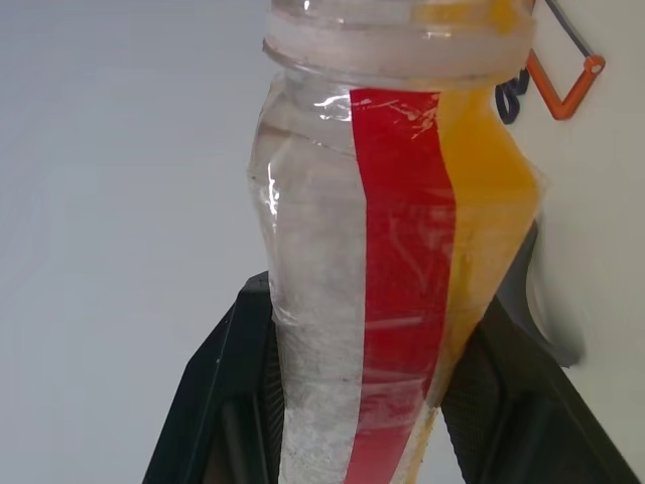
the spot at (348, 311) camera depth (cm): 6.4
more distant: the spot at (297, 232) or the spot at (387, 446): spot at (387, 446)
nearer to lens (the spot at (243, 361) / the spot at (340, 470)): spot at (243, 361)
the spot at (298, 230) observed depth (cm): 6.1
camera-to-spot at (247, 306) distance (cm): 7.3
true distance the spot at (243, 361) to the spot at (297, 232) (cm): 2.2
